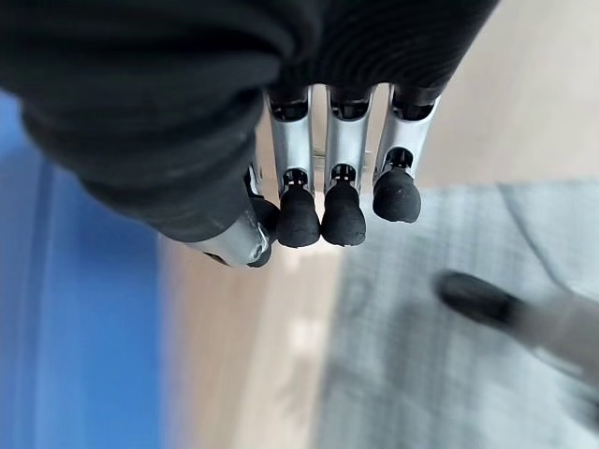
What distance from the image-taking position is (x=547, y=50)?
26.4 cm

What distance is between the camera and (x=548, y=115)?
1.170ft

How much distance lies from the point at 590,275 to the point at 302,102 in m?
0.602

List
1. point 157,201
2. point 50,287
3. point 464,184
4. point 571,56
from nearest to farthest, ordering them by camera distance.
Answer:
point 157,201, point 50,287, point 571,56, point 464,184

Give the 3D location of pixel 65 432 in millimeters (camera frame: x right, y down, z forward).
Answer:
(-96, 86, 130)

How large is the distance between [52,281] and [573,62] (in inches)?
17.78

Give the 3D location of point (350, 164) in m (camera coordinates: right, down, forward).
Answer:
(0.029, -0.033, 0.130)

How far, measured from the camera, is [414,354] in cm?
50.3

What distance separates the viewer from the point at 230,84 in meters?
0.051

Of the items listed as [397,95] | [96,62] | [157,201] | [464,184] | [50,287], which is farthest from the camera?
[464,184]

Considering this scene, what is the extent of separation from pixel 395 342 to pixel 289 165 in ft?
1.580

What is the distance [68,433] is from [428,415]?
0.518 metres

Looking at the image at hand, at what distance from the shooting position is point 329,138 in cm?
12.7

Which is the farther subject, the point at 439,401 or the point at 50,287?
the point at 439,401

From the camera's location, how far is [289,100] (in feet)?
0.352

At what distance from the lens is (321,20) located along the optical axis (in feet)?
0.183

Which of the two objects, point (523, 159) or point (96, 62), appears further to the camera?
point (523, 159)

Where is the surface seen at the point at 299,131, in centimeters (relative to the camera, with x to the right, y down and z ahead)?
(0.6, -4.2, 11.7)

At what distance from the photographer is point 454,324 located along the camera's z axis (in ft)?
1.634

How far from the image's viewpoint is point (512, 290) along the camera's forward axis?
48.7 cm

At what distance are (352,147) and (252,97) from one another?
0.076 metres

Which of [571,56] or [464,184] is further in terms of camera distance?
[464,184]

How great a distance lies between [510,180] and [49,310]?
671 mm
